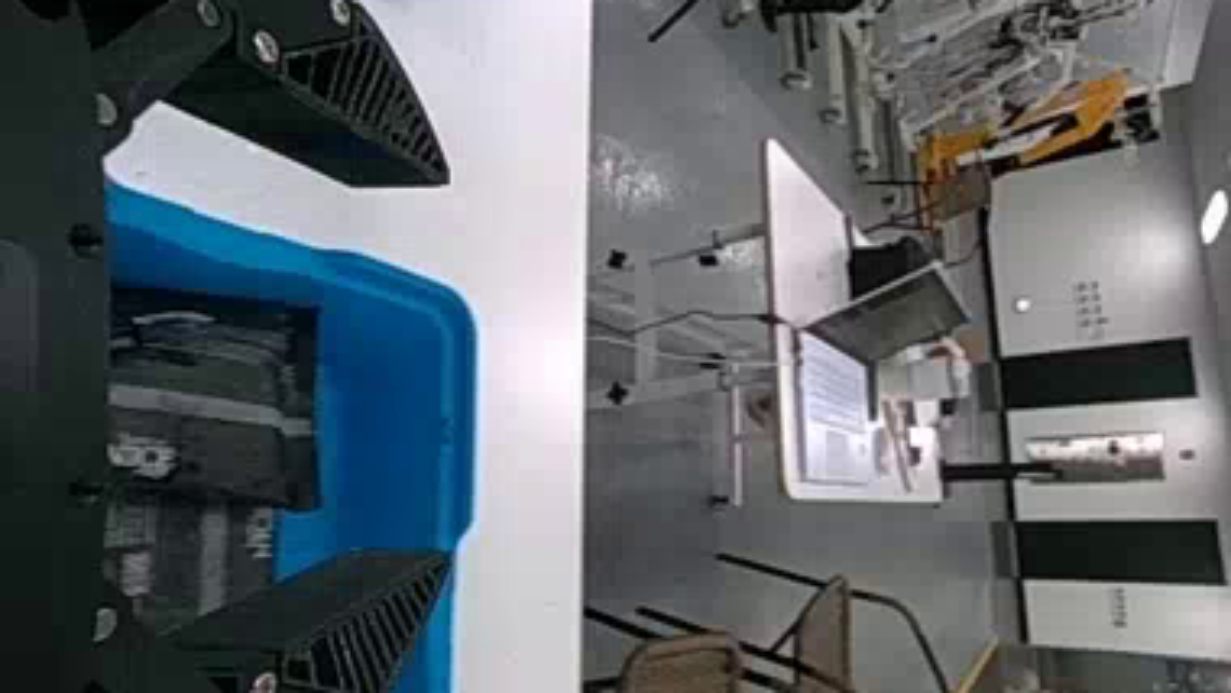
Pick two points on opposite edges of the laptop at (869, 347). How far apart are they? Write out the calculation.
Actual span ~ 34.6 cm
Edges: (801, 461), (917, 270)
Apparent span = sqrt((917 - 801)**2 + (461 - 270)**2) = 223 px
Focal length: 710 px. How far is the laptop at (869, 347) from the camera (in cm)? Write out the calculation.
Depth = focal length * actual span / apparent span = 710 * 34.6 / 223 = 110.2 cm
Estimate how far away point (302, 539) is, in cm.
34.6
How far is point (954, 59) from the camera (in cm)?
473.8
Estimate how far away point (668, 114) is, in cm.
236.8
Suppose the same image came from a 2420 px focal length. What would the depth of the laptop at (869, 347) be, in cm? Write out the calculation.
Depth = focal length * actual span / apparent span = 2420 * 34.6 / 223 = 375.5 cm
